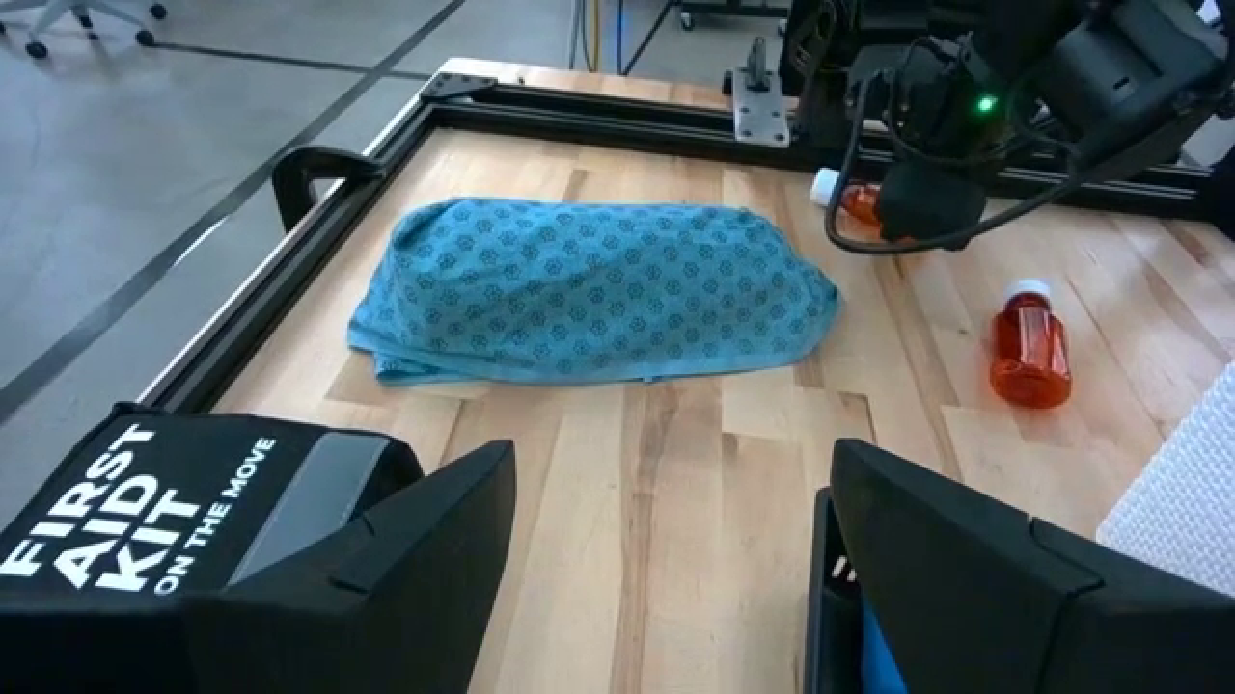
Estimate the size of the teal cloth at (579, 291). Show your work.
Real size ~ 29.5 cm
Opposite edges: (369, 291), (836, 291)
Size in the image = 836 - 369 = 467 px
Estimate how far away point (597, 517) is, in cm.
30.3
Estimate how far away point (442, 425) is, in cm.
33.6
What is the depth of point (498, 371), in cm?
35.7
